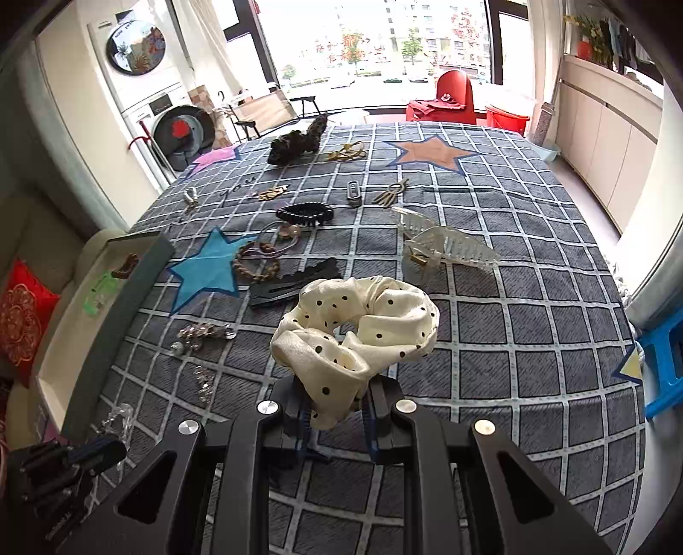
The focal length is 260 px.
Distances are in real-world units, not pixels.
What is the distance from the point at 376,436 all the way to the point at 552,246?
0.830 ft

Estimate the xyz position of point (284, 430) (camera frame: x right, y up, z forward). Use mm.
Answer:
(-15, -42, 71)

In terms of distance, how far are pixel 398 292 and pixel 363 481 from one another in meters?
0.111

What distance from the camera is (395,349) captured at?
100mm

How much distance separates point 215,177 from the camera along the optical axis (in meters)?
0.434

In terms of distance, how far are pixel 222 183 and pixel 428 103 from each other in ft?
4.851

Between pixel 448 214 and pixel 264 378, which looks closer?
pixel 264 378

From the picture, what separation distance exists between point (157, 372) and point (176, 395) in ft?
0.122

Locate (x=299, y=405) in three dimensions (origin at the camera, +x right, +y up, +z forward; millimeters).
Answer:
(-12, -38, 82)

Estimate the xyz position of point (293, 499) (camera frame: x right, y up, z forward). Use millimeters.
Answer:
(-25, -127, 122)

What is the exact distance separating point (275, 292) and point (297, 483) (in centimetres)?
14.8

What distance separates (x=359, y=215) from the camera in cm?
26.4

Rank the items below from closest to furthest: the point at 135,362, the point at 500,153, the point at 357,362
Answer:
the point at 357,362, the point at 135,362, the point at 500,153

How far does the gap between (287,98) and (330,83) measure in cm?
44.1

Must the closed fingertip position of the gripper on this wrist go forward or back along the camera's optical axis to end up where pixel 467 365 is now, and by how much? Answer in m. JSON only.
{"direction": "forward", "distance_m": 0.023}

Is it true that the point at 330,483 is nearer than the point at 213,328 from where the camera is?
Yes

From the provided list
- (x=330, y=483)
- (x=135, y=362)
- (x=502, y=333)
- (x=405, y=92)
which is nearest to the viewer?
(x=330, y=483)

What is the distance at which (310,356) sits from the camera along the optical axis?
8.8 centimetres

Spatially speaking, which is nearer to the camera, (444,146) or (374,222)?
(374,222)

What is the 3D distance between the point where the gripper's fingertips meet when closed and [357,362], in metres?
0.044

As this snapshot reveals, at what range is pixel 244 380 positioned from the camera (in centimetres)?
17.9

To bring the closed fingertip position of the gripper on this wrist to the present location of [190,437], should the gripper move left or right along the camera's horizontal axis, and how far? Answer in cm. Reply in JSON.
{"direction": "left", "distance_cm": 4.3}

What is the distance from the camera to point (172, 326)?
22.5 centimetres

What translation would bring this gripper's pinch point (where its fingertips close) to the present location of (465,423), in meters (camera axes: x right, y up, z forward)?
(0.079, -0.044, 0.002)

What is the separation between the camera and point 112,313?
0.704 ft

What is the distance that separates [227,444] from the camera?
0.061 metres

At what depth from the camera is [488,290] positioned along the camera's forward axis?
0.594 feet
